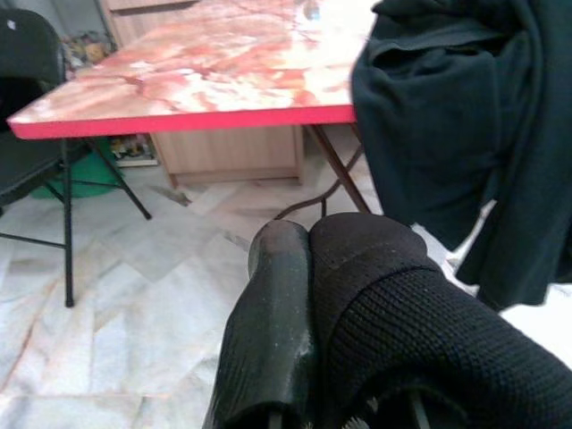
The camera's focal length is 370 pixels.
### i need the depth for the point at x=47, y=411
0.858 metres.

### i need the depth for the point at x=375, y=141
0.328 metres.

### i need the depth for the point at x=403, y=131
0.309 metres.

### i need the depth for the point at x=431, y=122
0.301 metres.

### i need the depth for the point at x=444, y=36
0.353 metres.

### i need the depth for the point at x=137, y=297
1.087 metres.

